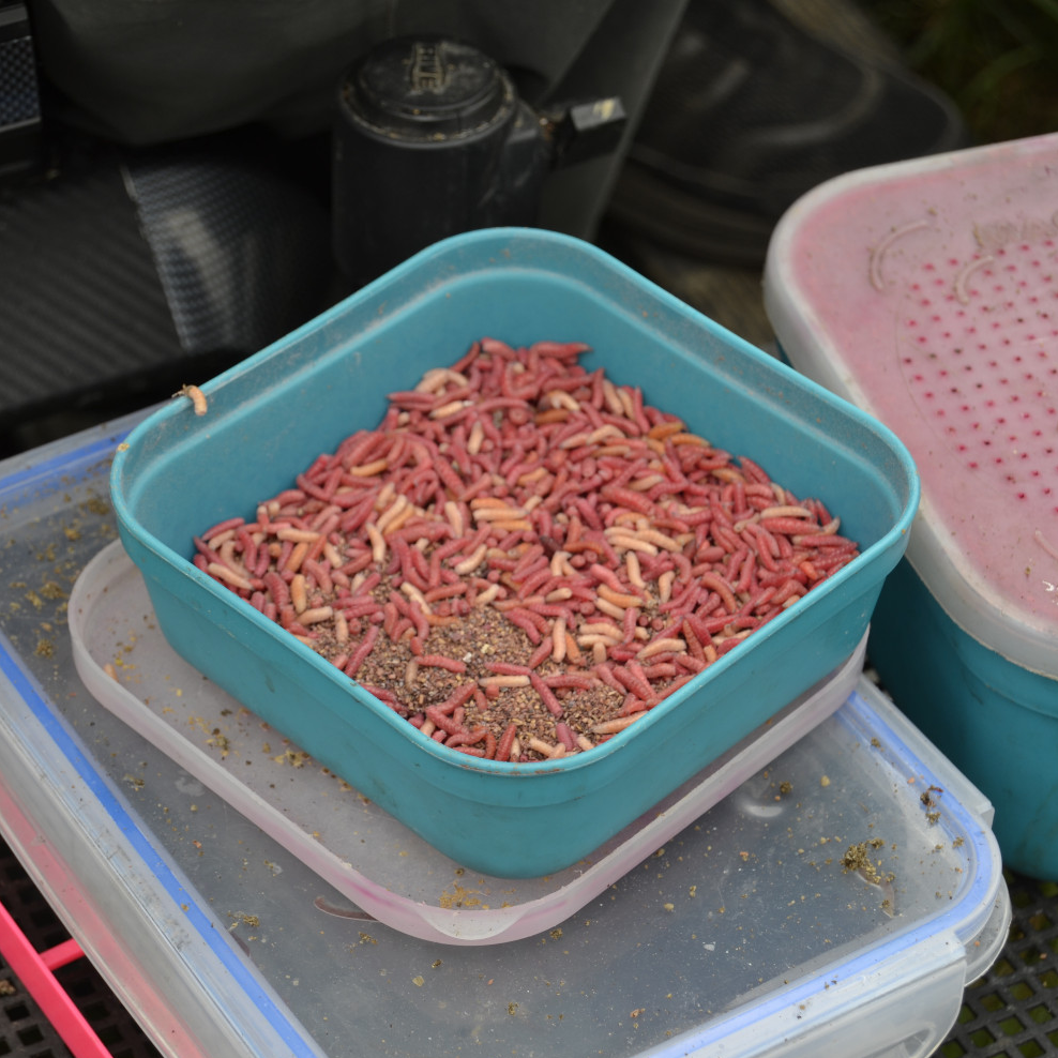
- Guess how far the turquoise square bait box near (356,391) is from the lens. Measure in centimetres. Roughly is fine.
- approximately 53 centimetres
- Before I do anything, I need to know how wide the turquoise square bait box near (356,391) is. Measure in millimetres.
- approximately 135 millimetres
